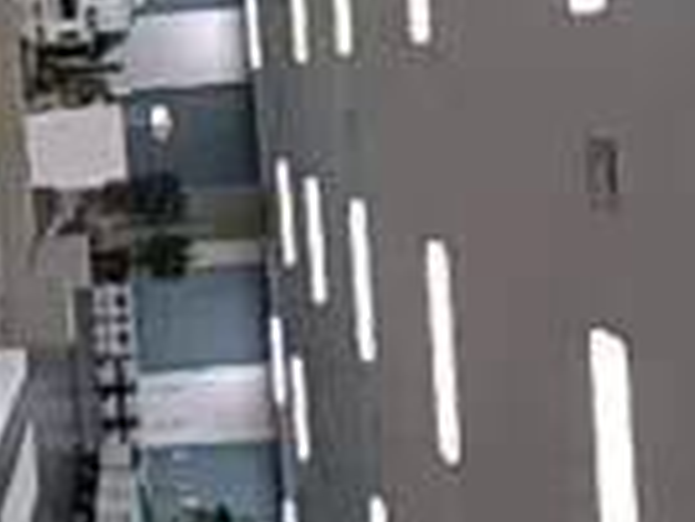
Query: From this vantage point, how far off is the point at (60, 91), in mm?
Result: Approximately 9114 mm.
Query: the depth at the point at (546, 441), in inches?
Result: Maybe 206.8 in.
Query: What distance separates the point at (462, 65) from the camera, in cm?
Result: It's 587.6 cm away.
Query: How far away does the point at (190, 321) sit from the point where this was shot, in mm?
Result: Depth: 12485 mm.
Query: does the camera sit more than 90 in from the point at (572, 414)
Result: yes
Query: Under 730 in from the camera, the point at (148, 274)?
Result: yes
